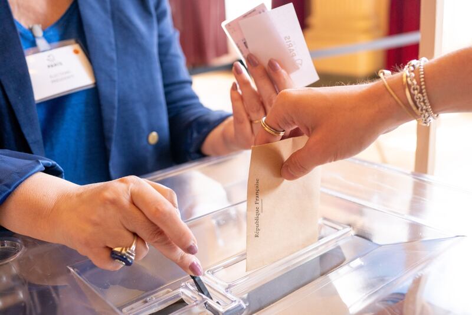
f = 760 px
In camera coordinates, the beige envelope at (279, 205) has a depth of 77.0 centimetres.
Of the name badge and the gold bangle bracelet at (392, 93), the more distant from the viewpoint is the name badge.
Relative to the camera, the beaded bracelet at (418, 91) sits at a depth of 70.8 centimetres.
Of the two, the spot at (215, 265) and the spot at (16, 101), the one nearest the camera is the spot at (215, 265).
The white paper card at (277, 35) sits 87.0 centimetres from the camera.
